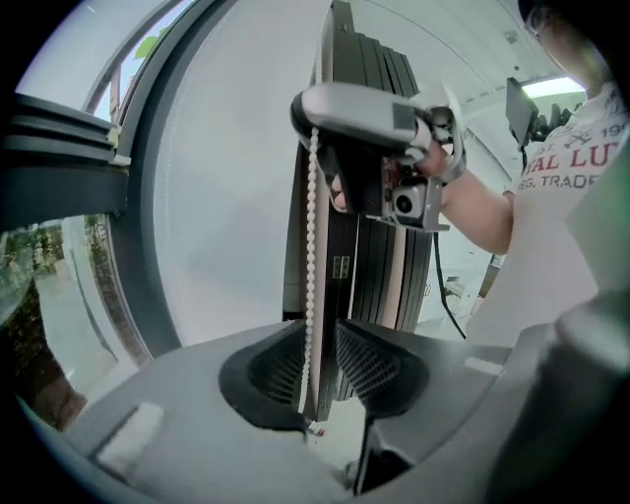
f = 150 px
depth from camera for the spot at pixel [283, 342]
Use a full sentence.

In this image, the depth of the spot at pixel [283, 342] is roughly 7.8 centimeters.

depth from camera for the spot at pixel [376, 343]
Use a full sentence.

In this image, the depth of the spot at pixel [376, 343] is roughly 6.7 centimeters.

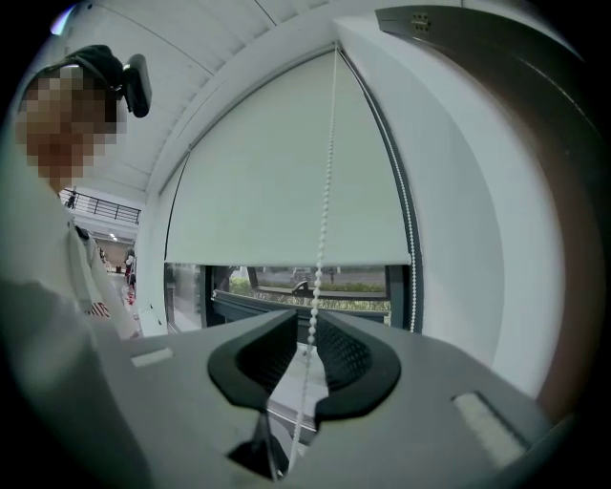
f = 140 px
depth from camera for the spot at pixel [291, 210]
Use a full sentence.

In this image, the depth of the spot at pixel [291, 210] is roughly 39.6 centimeters.

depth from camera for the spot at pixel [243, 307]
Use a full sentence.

In this image, the depth of the spot at pixel [243, 307] is roughly 53.4 centimeters.

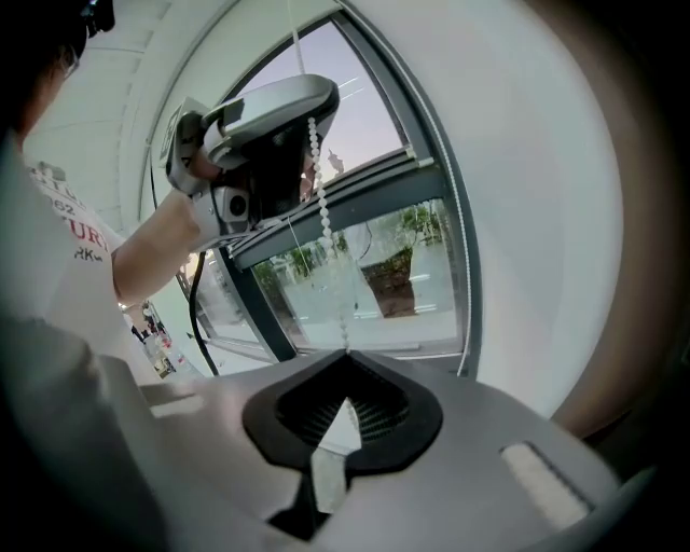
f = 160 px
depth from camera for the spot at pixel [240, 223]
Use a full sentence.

In this image, the depth of the spot at pixel [240, 223] is roughly 13.6 centimeters.

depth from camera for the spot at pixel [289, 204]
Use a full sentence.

In this image, the depth of the spot at pixel [289, 204] is roughly 14.3 centimeters.

